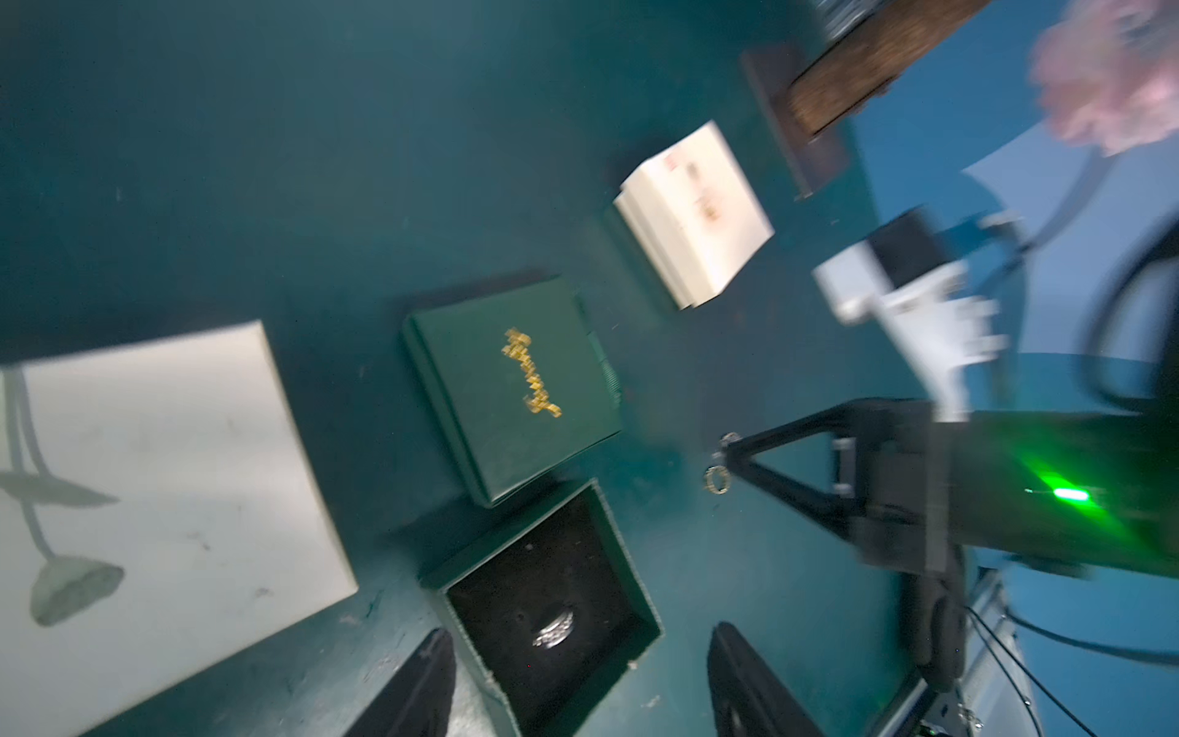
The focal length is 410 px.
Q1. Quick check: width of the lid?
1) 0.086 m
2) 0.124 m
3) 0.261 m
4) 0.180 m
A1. 1)

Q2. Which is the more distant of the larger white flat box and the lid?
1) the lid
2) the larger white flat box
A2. 1)

